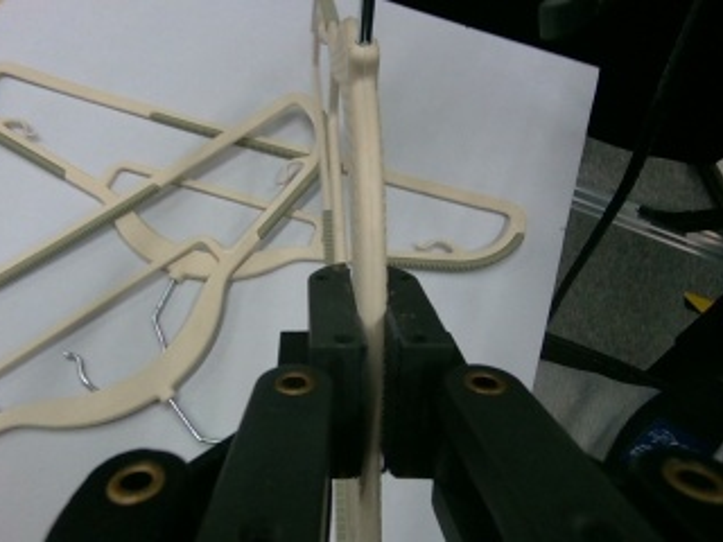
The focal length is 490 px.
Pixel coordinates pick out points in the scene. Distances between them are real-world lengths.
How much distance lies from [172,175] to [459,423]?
12.09 inches

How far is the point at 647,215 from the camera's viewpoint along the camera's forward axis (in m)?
1.271

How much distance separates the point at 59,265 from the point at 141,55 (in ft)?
0.664

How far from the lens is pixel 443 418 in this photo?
0.240 feet

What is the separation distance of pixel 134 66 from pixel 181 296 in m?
0.215

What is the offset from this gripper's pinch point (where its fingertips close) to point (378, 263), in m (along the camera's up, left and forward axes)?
(0.009, -0.003, -0.025)

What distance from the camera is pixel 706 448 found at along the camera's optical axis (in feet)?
1.046

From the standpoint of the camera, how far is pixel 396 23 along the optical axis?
459 millimetres

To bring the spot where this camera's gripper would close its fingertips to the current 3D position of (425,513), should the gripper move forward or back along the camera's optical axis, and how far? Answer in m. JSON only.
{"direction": "forward", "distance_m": 0.140}

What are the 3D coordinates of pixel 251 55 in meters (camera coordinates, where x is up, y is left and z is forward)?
(0.183, 0.093, 0.408)

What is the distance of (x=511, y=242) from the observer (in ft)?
1.134

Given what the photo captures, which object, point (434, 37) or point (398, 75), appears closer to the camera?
point (398, 75)

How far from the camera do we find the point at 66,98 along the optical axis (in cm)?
35.1

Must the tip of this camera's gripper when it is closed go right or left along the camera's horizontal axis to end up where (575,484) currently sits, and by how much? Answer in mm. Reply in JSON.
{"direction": "right", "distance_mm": 24}

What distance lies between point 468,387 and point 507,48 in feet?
1.531

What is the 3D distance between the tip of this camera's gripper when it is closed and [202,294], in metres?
0.198

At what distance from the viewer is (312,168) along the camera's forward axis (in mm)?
348

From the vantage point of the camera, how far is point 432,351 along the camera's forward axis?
79mm

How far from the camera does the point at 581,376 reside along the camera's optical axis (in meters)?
0.410

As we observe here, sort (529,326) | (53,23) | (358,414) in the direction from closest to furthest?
(358,414) → (529,326) → (53,23)

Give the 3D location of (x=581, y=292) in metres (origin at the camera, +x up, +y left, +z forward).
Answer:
(-0.050, -0.503, 1.174)

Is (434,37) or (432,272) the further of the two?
(434,37)

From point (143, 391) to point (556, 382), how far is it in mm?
309

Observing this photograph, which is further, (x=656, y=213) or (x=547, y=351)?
(x=656, y=213)

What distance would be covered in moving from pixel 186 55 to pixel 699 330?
52.8cm

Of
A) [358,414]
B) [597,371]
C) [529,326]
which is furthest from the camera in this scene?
[597,371]

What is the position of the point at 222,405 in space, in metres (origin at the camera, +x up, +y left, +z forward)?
(-0.073, 0.076, 0.261)
